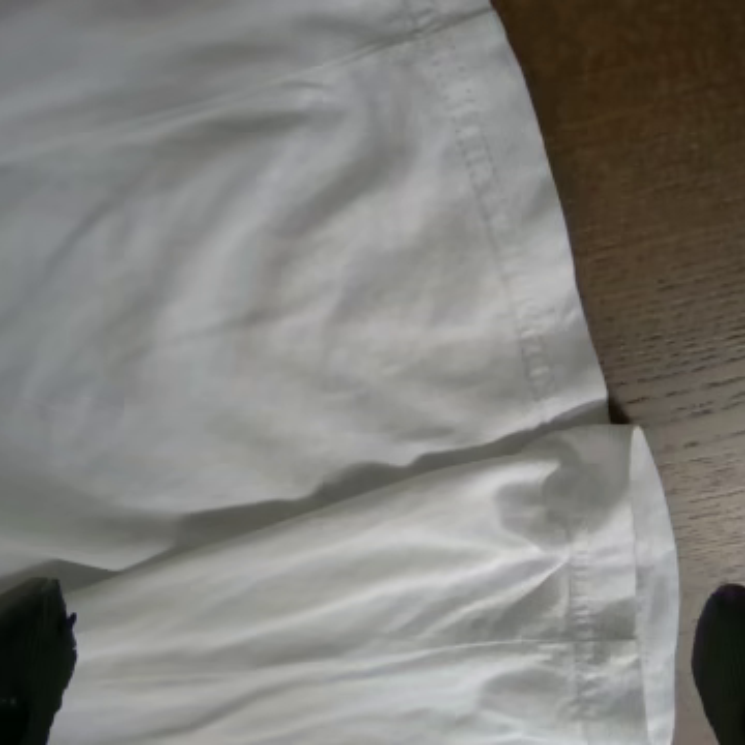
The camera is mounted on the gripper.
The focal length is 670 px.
side-to-side offset of the white cloth @ 152,296 from fingertips
(1) left: 2.7 inches (2) right: 2.7 inches
(1)

What's the along-axis gap between the gripper tips and the white cloth @ 152,296?
(1) 4.7 inches (2) 2.4 inches (3) 1.2 inches
(1)

